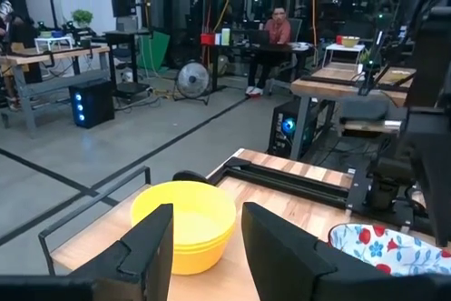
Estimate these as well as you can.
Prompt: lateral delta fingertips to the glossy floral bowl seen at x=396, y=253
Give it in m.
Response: 0.192 right

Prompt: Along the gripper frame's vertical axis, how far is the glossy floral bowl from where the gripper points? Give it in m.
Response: 0.117 down

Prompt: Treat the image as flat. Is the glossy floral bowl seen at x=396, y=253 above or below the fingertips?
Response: below

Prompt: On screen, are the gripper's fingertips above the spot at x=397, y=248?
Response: yes

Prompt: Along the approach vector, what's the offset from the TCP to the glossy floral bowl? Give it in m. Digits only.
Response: 0.136

